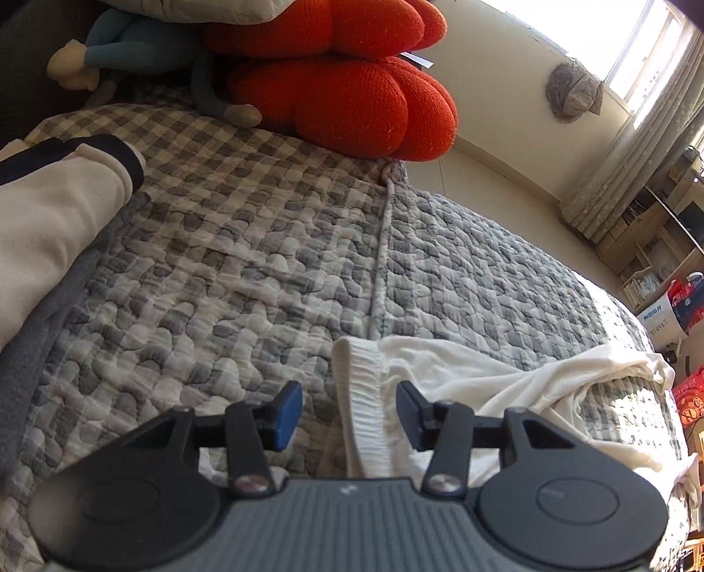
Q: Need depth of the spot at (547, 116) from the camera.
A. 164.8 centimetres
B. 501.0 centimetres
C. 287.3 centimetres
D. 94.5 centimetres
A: A
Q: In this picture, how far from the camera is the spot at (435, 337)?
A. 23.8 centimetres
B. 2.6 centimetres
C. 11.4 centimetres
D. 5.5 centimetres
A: A
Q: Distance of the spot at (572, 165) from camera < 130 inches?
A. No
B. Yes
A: B
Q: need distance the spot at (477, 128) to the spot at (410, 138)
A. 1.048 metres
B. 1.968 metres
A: B
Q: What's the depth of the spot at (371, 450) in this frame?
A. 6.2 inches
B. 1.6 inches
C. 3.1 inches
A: A
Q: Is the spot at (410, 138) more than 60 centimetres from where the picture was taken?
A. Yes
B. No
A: B
